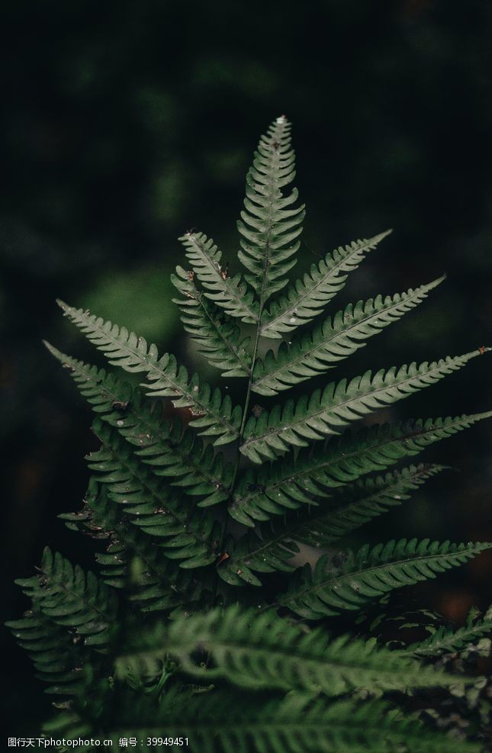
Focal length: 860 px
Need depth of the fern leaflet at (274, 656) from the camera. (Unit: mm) 352 mm
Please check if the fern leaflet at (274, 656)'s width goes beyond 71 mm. no
